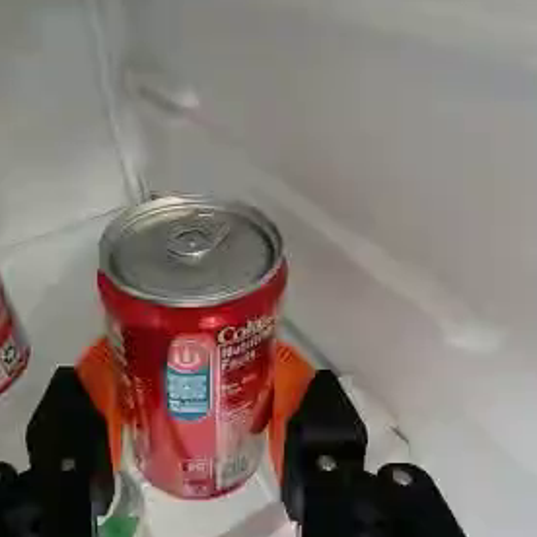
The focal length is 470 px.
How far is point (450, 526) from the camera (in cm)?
10.9
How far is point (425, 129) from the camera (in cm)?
13.8
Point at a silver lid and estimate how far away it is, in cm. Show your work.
Position in the image: (179, 251)
Edge pixels: (100, 251), (281, 251)
Span in pixels = 281 - 100 = 181 px
Physical span ~ 5.1 cm
Distance from the camera = focal length * physical span / span in pixels = 470 * 5.1 / 181 = 13.2 cm
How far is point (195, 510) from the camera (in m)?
0.348
